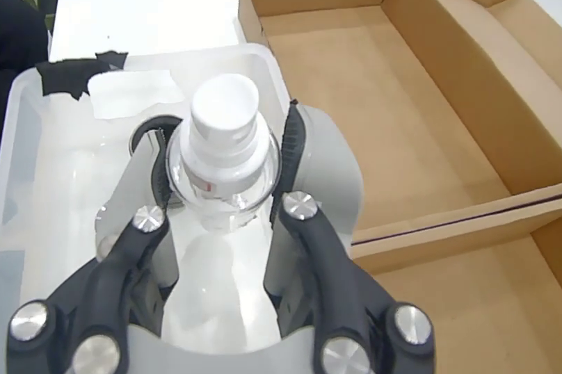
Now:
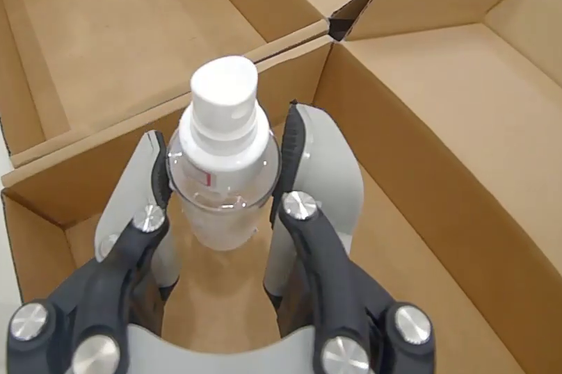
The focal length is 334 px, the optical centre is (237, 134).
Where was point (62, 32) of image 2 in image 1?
[309, 97]
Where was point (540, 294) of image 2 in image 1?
out of view
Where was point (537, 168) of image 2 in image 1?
out of view
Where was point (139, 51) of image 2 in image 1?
[376, 135]
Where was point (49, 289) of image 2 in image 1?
hidden
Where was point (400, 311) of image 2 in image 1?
on the gripper
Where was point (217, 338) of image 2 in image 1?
out of view
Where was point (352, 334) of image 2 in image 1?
on the gripper
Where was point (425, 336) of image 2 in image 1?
on the gripper
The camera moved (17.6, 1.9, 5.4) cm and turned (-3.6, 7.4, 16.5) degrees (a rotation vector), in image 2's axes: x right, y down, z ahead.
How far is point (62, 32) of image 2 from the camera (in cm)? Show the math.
In image 1: (309, 97)
Lens distortion: small
Without the rotation = (309, 97) rotated by (3.6, -7.4, -16.5) degrees = (250, 64)
Parallax in x = 250 − 62 = 188 px
Pixels from centre = 250 − 237 = 13 px
Depth = (focal length × move right − pixels from centre × move ahead) ÷ parallax = (334 × 17.6 − 13 × 5.4) ÷ 188 = (5878.4 − 70.2) ÷ 188 = 5808.2 ÷ 188 = 30.9 cm
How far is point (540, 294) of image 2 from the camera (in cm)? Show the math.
In image 1: out of view, so can't triangulate
Estimated depth ≈ 15.1 cm
